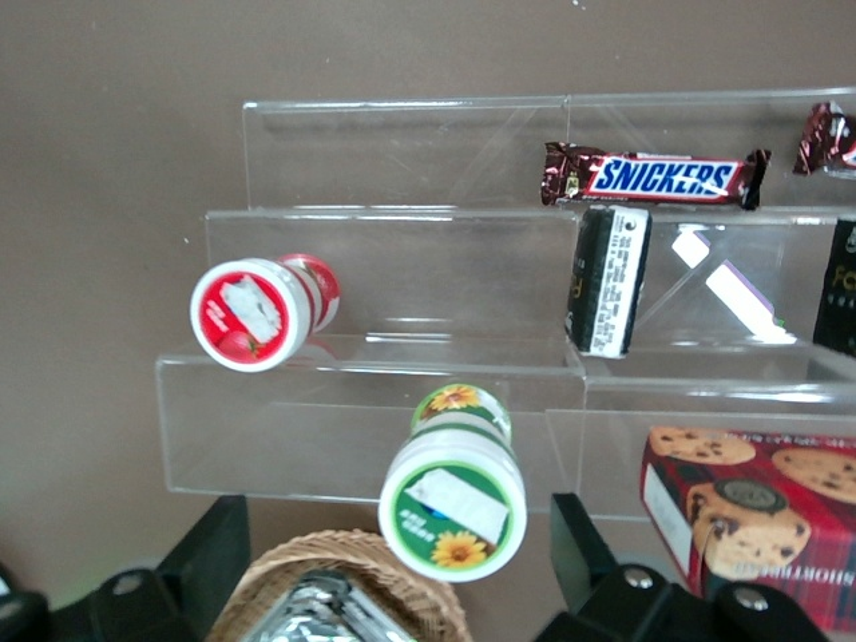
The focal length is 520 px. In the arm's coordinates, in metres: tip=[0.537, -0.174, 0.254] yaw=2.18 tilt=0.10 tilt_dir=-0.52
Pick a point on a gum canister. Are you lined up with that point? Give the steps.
Gum canister: pixel (452, 498)
Spot straight below the gripper: (418, 445)
Offset right in the picture ≈ 0.014 m
Offset up in the picture ≈ -0.017 m
Picture right, in the arm's axes = (cos(yaw), sin(yaw)) = (cos(2.18), sin(2.18)) = (-0.572, 0.820)
Picture up, in the arm's axes = (-sin(yaw), cos(yaw)) = (-0.820, -0.572)
Move = offset right * picture right + offset up * picture up = 0.014 * (-0.572, 0.820) + (-0.017) * (-0.820, -0.572) = (0.006, 0.021) m
New position = tip + move = (0.537, -0.174) + (0.006, 0.021) = (0.543, -0.153) m
Distance to move = sqrt(0.006^2 + 0.021^2) = 0.022 m
Lined up (within 0.02 m)? 0.022 >= 0.02, so no
